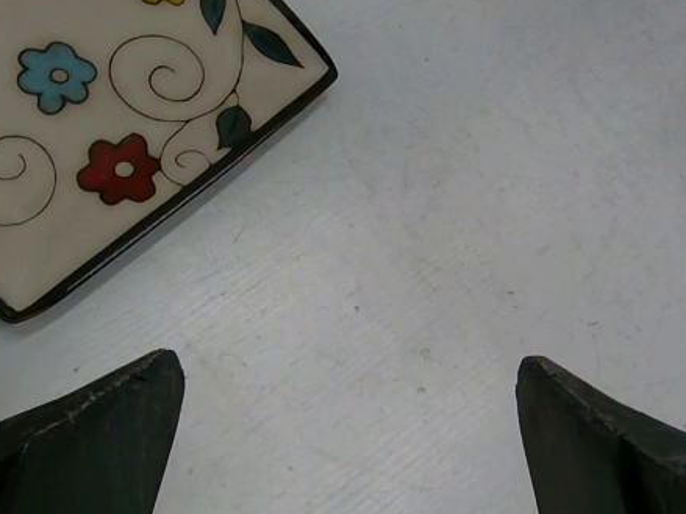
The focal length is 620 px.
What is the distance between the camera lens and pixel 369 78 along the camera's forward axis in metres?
0.37

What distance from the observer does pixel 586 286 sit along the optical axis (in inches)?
14.57

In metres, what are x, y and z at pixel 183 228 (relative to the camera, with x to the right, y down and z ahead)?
(-0.080, -0.014, 0.315)

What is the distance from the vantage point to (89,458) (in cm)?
10.4

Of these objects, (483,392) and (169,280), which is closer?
(169,280)

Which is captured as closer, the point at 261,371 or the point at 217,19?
the point at 261,371

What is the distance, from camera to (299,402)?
30.4cm

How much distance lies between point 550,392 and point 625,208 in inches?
12.52

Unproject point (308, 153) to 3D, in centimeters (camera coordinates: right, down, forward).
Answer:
(-1.9, -5.6, 34.5)

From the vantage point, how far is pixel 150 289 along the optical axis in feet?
0.99

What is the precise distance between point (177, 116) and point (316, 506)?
0.679 ft

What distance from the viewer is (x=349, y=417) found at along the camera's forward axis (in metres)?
0.31

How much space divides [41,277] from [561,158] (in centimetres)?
30.6

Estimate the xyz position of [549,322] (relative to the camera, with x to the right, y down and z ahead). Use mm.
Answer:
(122, 39, 356)

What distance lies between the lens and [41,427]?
9.6cm

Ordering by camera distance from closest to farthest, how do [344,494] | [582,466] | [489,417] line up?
1. [582,466]
2. [344,494]
3. [489,417]

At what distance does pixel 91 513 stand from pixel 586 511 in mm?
84

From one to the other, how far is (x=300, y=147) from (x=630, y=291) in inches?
8.76

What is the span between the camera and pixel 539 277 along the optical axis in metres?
0.36

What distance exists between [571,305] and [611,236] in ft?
0.19

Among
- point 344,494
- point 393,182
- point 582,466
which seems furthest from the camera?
point 393,182

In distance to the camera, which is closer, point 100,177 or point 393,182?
point 100,177

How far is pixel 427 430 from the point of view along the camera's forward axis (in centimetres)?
31.8
